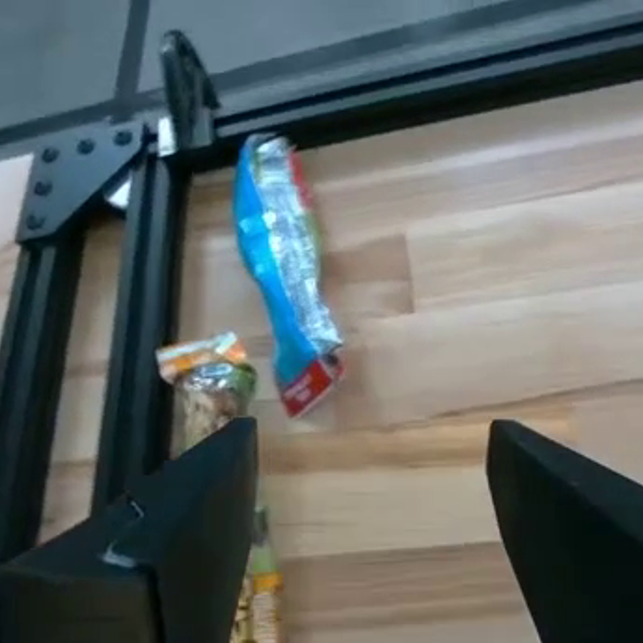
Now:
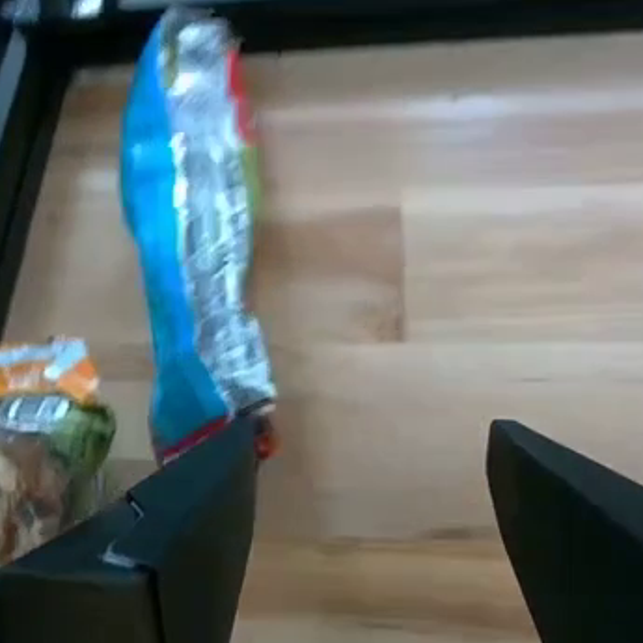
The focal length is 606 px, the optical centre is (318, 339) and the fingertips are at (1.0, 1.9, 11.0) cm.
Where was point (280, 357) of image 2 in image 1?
[342, 327]
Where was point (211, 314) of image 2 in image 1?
[301, 305]
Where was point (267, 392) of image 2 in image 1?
[338, 341]
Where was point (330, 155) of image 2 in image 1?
[358, 207]
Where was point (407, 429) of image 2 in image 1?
[421, 360]
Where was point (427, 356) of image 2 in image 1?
[429, 318]
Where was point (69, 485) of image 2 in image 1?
[240, 404]
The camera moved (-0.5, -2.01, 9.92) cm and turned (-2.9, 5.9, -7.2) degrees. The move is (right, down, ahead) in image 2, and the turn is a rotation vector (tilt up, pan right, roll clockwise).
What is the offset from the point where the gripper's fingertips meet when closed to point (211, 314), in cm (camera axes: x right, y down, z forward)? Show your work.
Same point in image 1: (301, 305)
Lens distortion: small
With the camera's turn undone = (301, 305) rotated by (2.9, -5.9, 7.2) degrees = (245, 268)
Parallax in y = 268 - 314 = -46 px
Pixels from centre = 268 - 339 = -71 px
Depth = (focal length * move down - pixels from centre * move ahead) / parallax = (606 * (-2.01) - (-71) * 9.92) / (-46) = (-1218.06 - (-704.32)) / (-46) = -513.74 / (-46) = 11.2 cm
Right of the camera = (x - centre x) * depth / focal length = (211 - 318) * 11.2 / 606 = -2.0 cm
Down from the camera = (y - centre y) * depth / focal length = (314 - 339) * 11.2 / 606 = -0.5 cm
Offset = (right, down, depth) - fingertips = (-2.0, -0.5, 11.2) - (1.0, 1.9, 11.0) = (-3.0, -2.4, 0.2) cm
Between the fingers? no
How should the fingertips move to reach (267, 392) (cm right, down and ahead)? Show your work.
Same point in image 1: (338, 341)
Lens distortion: small
With the camera's turn undone = (338, 341) rotated by (2.9, -5.9, 7.2) degrees = (277, 309)
Parallax in y = 309 - 392 = -83 px
Pixels from centre = 309 - 339 = -30 px
Depth = (focal length * move down - pixels from centre * move ahead) / parallax = (606 * (-2.01) - (-30) * 9.92) / (-83) = (-1218.06 - (-297.6)) / (-83) = -920.46 / (-83) = 11.1 cm
Right of the camera = (x - centre x) * depth / focal length = (267 - 318) * 11.1 / 606 = -0.9 cm
Down from the camera = (y - centre y) * depth / focal length = (392 - 339) * 11.1 / 606 = 1.0 cm
Offset = (right, down, depth) - fingertips = (-0.9, 1.0, 11.1) - (1.0, 1.9, 11.0) = (-1.9, -0.9, 0.1) cm
Between the fingers? yes
